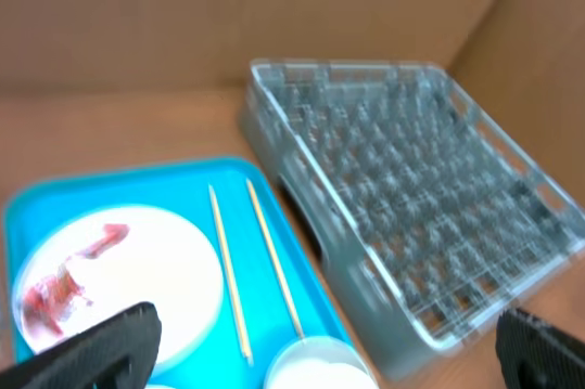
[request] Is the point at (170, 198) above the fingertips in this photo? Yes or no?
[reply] yes
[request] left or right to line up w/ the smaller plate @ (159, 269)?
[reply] left
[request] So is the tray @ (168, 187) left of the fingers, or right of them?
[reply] left
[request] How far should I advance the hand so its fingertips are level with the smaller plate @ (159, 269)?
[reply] 24.9 cm
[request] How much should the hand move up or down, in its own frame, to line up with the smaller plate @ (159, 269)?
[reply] 17.7 cm down
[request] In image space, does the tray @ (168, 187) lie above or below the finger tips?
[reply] above
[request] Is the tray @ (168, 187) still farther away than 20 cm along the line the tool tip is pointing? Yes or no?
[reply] yes
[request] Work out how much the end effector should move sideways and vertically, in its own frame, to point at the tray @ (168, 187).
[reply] 22.1 cm left; 12.9 cm down
